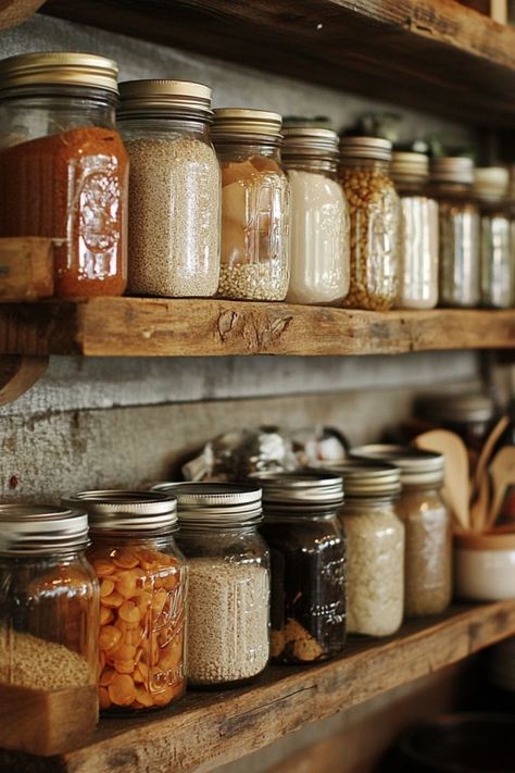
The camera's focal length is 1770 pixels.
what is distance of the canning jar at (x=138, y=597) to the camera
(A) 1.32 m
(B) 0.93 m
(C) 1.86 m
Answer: A
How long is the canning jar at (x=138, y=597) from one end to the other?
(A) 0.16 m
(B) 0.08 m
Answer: A
